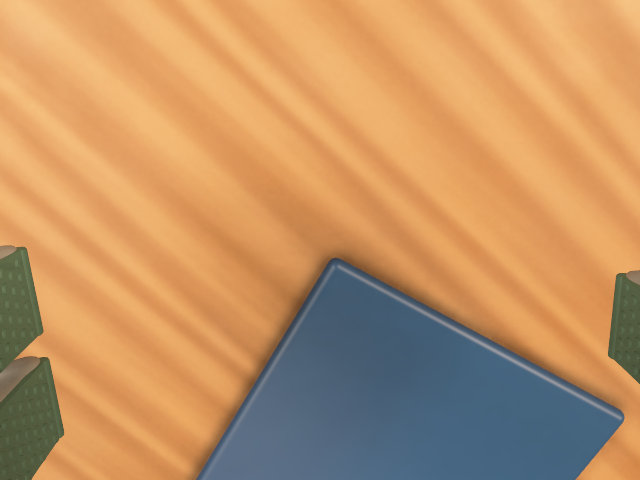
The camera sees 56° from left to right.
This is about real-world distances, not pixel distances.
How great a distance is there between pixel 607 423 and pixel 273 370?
14.7cm

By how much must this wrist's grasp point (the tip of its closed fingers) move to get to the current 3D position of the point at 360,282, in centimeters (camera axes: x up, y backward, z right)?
(0.9, -6.4, 1.3)

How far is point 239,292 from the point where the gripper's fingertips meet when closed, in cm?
8.2

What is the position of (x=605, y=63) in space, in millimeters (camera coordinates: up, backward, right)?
(66, -222, 106)

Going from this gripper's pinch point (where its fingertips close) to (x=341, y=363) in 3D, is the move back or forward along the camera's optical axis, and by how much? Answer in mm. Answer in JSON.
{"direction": "forward", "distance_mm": 75}

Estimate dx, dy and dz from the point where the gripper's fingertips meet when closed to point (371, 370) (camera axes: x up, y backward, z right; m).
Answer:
(-0.029, -0.076, 0.019)

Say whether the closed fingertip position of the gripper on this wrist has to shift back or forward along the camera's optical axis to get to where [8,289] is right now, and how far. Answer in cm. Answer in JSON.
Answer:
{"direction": "back", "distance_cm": 2.0}

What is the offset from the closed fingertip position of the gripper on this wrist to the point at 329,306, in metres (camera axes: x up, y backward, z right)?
(-0.001, -0.067, 0.001)

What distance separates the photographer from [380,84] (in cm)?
22.3

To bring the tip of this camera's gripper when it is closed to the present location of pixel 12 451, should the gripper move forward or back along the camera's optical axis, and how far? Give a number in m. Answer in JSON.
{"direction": "back", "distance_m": 0.022}

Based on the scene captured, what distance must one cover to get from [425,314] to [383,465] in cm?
7.4

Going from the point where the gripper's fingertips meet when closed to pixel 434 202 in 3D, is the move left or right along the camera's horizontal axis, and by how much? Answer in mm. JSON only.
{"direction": "right", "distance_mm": 43}

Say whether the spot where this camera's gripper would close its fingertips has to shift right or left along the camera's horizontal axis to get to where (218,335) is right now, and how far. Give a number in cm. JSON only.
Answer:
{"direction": "left", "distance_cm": 4.6}

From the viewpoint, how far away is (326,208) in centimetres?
23.7

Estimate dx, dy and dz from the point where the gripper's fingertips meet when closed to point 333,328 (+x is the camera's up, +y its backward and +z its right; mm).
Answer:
(-10, -70, 3)

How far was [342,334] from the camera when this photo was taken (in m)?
0.245

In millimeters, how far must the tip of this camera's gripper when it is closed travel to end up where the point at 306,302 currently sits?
69

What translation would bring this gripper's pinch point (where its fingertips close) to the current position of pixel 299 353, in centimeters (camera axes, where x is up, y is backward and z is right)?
(-2.1, -7.3, -1.1)

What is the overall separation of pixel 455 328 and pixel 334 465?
82 mm

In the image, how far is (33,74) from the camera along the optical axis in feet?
0.722
